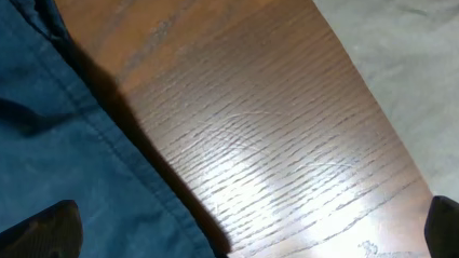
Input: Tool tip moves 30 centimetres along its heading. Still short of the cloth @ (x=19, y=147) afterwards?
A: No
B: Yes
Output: A
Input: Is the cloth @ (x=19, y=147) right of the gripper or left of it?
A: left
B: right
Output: A
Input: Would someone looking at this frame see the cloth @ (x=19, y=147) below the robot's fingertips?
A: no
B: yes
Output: A
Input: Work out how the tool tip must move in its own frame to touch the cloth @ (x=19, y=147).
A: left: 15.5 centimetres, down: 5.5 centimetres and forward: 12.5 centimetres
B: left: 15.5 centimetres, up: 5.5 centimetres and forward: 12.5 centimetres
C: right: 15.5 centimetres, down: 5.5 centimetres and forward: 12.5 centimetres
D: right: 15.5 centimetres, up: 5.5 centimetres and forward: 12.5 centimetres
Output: A
